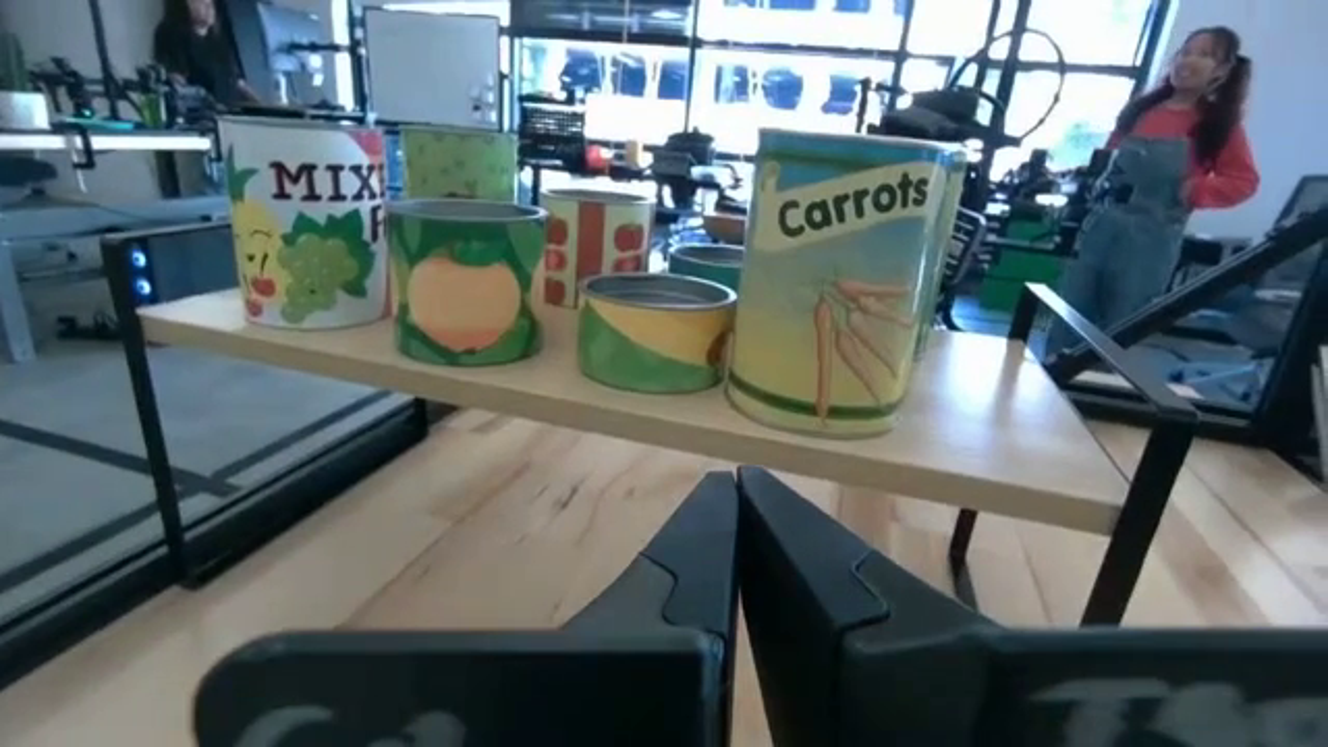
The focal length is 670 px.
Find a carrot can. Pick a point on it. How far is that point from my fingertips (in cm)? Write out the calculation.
Where the fingertips would meet: at (732, 498), depth ≈ 11.0 cm
Carrot can: at (845, 237), depth ≈ 20.3 cm
Forward = object depth - fingertip depth = 20.3 - 11.0 = 9.3 cm
Right of the fingertips ≈ 4.3 cm
Down from the fingertips ≈ -6.2 cm
Total distance = √(forward² + right² + down²) = √(9.3² + 4.3² + (-6.2)²) = 12.0 cm
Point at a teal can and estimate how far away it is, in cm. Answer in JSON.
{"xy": [698, 260], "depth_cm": 33.1}
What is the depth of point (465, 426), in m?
0.525
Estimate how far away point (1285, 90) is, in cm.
262.3
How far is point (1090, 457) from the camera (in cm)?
22.6
